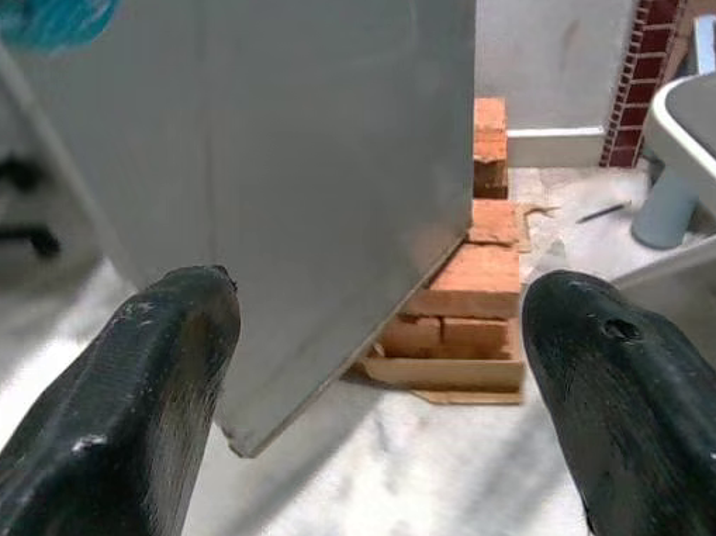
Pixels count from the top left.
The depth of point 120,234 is 35.8 cm.
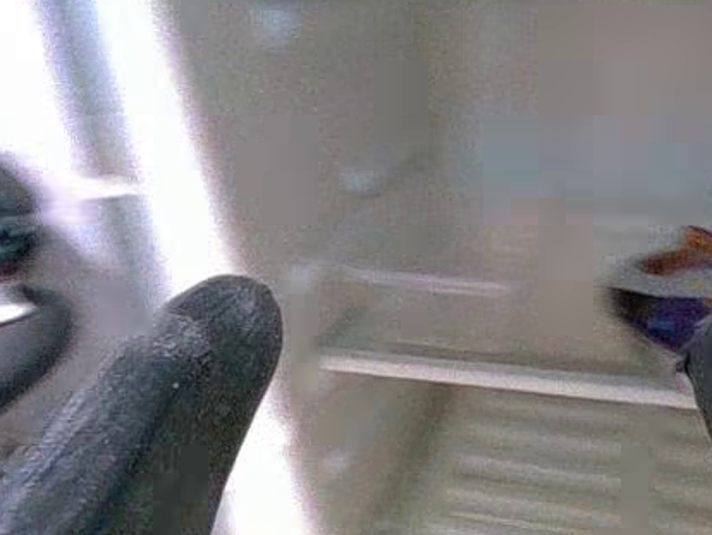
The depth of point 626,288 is 33.0 cm.
